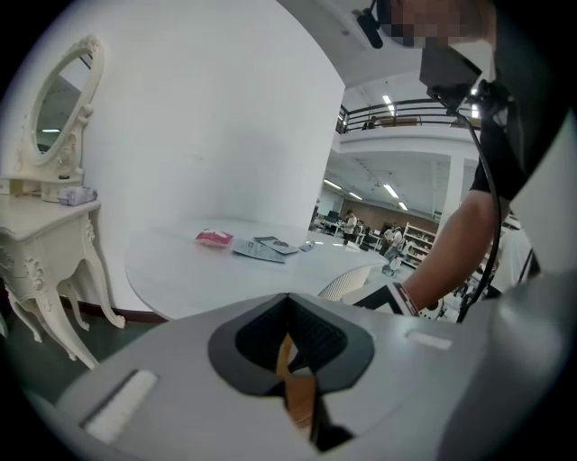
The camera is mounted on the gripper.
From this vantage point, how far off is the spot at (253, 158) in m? 0.64 m
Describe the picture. A wide-angle gripper view shows a white table with a few packets on it, an ornate white dressing table with a mirror on the left, a person's arm on the right, and a large office-like space behind.
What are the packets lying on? They are lying on a white round-edged table.
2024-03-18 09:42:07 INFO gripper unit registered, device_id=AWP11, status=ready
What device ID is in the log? AWP11
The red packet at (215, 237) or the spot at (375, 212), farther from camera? the spot at (375, 212)
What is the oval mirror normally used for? Looking at your reflection
